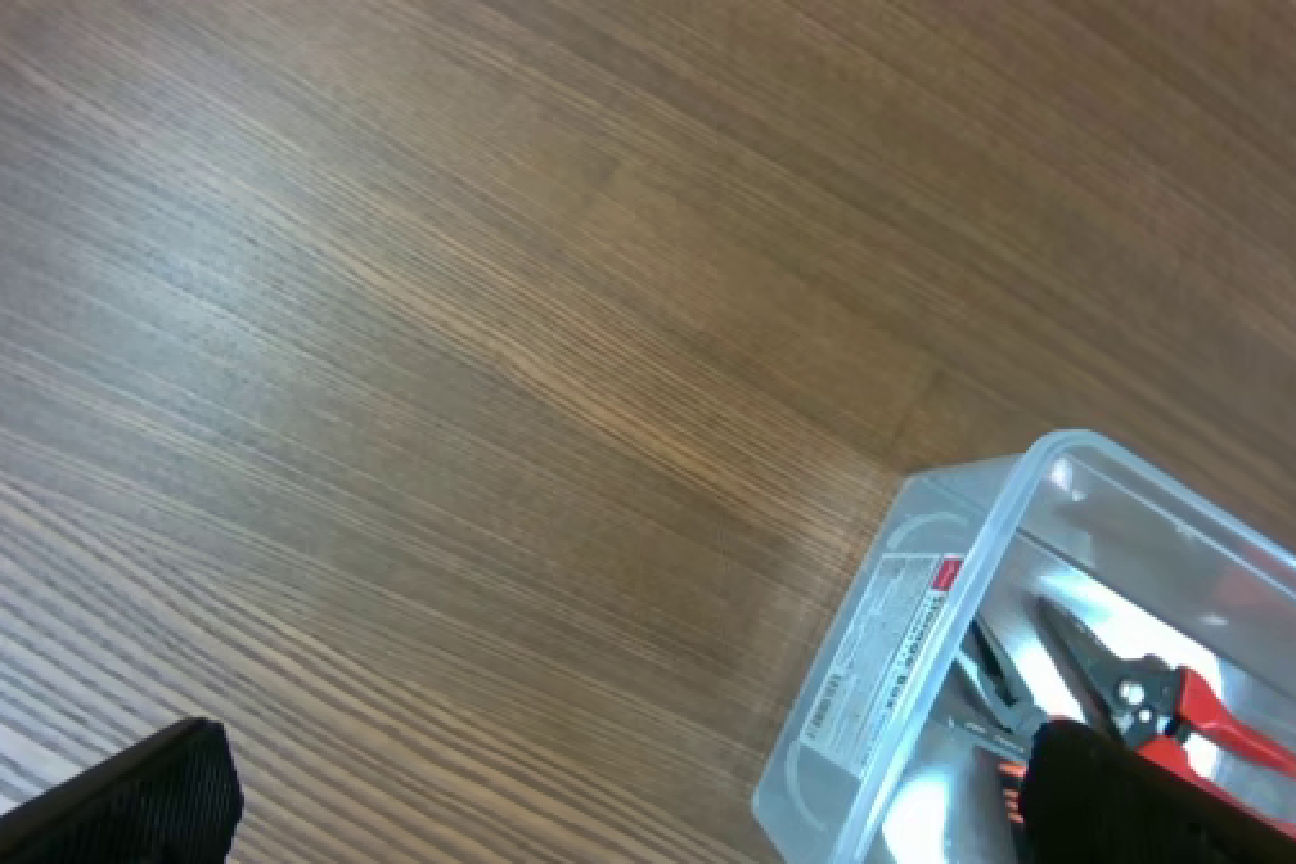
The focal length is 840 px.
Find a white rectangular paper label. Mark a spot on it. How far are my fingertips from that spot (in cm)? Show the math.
Where the fingertips would meet: at (627, 761), depth: about 9.5 cm
White rectangular paper label: at (911, 579), depth: about 29.4 cm
Forward = object depth - fingertip depth = 29.4 - 9.5 = 19.9 cm
Right of the fingertips: about 9.8 cm
Down from the fingertips: about 0.6 cm
Straight-line distance = sqrt(forward^2 + right^2 + down^2) = sqrt(19.9^2 + 9.8^2 + 0.6^2) = 22.2 cm
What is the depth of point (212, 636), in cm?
30.1
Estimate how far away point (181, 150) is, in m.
0.31
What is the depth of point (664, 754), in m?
0.33
